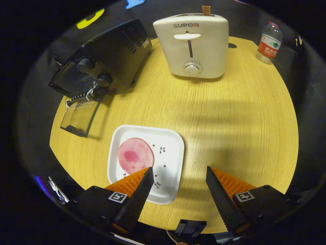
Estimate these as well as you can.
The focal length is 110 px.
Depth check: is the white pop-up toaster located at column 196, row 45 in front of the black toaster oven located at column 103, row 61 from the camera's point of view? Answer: yes
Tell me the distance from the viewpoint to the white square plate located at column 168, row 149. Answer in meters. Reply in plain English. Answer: The white square plate located at column 168, row 149 lies at roughly 0.184 m from the camera.
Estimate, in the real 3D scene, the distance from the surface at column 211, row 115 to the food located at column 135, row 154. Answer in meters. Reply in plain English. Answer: The real-world distance between the surface at column 211, row 115 and the food located at column 135, row 154 is approximately 0.164 m.
